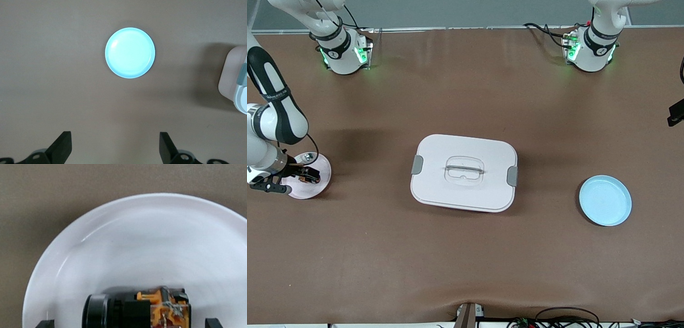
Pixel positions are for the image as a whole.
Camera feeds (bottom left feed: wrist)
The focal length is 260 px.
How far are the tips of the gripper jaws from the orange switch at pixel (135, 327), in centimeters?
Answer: 0.7 centimeters.
